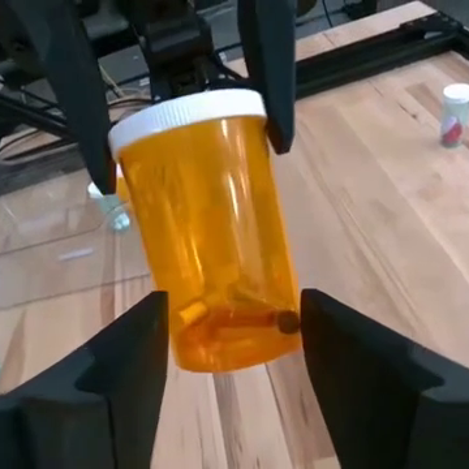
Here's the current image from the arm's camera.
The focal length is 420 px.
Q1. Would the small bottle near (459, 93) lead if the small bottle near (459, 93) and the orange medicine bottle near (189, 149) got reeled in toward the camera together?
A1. no

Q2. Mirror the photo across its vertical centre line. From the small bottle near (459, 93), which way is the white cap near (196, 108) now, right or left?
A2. right

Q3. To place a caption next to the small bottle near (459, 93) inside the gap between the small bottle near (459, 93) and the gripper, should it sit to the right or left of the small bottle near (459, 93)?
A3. left

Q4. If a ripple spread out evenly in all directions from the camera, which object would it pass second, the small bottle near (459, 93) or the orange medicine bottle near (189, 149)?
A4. the small bottle

